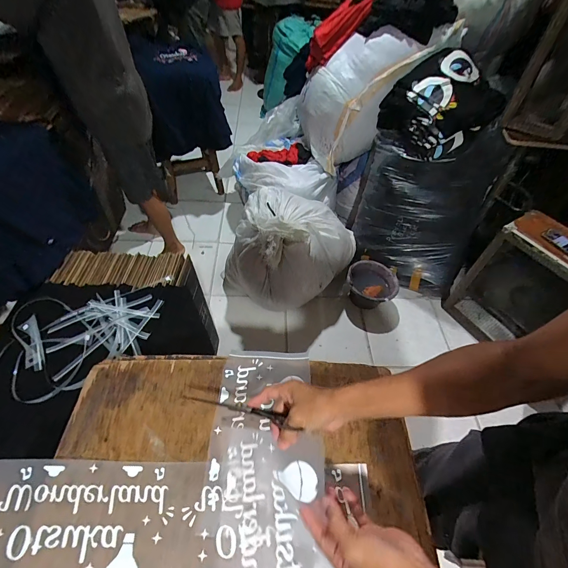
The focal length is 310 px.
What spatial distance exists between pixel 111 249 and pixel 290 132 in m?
1.47

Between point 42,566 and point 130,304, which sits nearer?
point 42,566

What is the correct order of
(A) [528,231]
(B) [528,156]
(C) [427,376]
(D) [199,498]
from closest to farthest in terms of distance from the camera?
(C) [427,376], (D) [199,498], (A) [528,231], (B) [528,156]

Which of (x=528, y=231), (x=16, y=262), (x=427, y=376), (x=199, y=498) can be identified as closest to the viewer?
(x=427, y=376)

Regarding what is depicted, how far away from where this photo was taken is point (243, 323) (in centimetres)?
158.1

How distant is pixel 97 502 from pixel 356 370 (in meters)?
0.50

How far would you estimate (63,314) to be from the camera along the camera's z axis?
860mm

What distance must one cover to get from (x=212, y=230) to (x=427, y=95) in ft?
4.48

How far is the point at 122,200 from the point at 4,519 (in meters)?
1.81

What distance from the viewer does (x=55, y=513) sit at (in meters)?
0.47

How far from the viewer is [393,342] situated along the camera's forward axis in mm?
1568

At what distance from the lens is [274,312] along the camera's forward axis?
5.262ft

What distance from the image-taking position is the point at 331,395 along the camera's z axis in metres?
0.43

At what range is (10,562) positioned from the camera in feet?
1.41

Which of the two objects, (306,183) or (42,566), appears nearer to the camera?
(42,566)

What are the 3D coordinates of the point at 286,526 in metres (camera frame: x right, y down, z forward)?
(0.003, 0.360, 0.461)

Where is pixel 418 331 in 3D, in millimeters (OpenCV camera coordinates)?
(689, 242, 1591)

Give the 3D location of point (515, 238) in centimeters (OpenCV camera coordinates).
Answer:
(93.3, -18.2, 124.9)

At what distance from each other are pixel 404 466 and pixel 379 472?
0.161ft

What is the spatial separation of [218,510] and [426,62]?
1761 millimetres

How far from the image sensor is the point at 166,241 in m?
1.89

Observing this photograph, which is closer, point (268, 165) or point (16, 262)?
point (16, 262)

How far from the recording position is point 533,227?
1.25m
